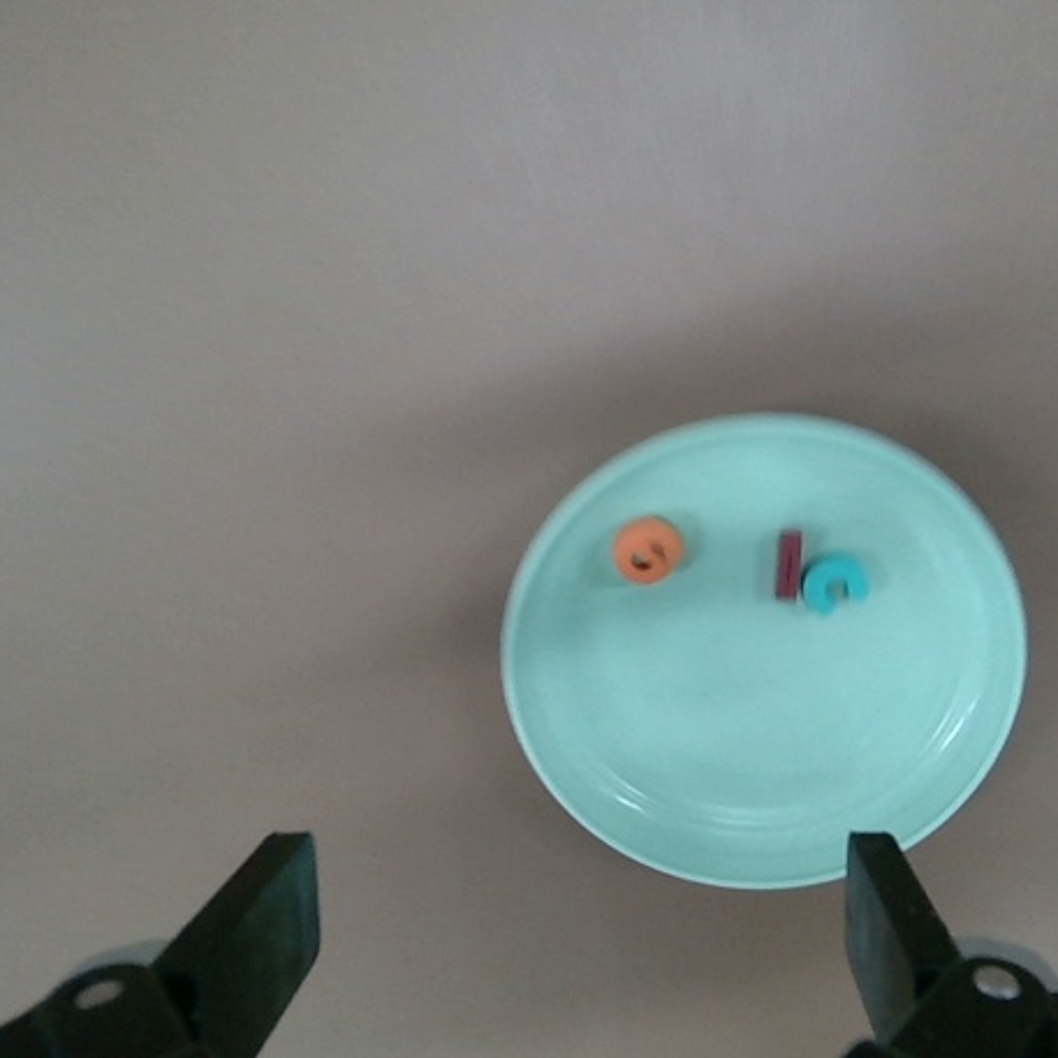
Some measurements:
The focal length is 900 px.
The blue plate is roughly 19.5 centimetres across.
